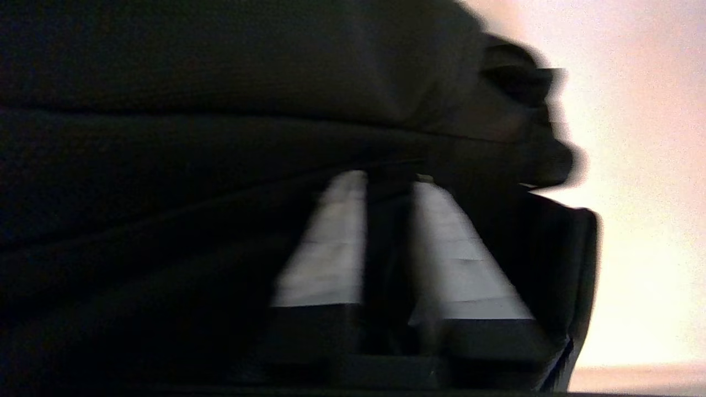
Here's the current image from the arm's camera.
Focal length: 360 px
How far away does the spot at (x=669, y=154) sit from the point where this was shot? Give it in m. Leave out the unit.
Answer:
0.290
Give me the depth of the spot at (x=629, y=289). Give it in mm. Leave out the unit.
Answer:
281
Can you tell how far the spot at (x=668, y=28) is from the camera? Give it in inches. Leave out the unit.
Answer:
11.2
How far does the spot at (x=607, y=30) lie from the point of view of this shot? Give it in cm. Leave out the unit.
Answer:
26.1
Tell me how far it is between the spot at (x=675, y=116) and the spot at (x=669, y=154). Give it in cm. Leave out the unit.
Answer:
3.1
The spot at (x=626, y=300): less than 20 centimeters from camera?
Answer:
no
